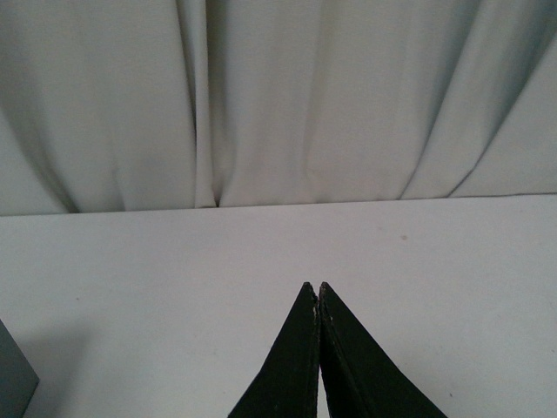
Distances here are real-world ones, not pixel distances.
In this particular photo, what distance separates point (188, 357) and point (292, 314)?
0.266 metres

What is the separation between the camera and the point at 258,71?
400mm

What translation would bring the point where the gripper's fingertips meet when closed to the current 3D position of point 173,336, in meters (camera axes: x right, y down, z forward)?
(-0.109, 0.095, 0.229)

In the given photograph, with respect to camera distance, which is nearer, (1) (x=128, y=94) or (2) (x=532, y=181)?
(1) (x=128, y=94)

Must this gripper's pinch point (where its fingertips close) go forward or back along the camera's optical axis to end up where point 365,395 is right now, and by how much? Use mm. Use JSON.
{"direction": "back", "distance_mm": 40}

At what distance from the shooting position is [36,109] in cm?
41.2

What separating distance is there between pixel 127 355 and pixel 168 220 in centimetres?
22.4

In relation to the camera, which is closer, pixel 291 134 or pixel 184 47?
pixel 184 47

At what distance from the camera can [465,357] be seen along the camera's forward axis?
314 millimetres

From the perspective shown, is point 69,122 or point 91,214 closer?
point 69,122

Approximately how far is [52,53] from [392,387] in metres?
0.459

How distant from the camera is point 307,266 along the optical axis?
420mm

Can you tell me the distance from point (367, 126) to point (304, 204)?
0.151m

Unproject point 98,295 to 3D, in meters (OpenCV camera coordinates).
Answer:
(-0.196, 0.089, 0.373)

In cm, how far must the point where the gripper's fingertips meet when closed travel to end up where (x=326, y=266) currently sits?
32.6

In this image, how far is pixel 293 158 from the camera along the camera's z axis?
0.484 m

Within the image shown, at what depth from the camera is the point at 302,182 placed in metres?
0.514

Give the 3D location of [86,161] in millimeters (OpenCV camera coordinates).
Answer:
(-260, -70, 465)

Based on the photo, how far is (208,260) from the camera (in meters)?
0.425

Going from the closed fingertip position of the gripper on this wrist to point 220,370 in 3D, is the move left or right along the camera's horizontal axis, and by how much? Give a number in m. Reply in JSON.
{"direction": "left", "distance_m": 0.059}

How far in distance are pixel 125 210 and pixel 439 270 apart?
445 millimetres

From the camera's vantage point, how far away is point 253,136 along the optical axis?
0.455 m

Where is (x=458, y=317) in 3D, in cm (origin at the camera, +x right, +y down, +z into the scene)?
(18.5, 10.7, 35.5)

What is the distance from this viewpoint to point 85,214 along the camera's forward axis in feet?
1.677

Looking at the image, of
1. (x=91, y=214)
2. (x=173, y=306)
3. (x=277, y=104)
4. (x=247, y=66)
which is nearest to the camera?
(x=173, y=306)

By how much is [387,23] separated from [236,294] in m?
0.347

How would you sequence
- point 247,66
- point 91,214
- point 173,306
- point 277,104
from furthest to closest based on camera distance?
point 91,214 → point 277,104 → point 247,66 → point 173,306
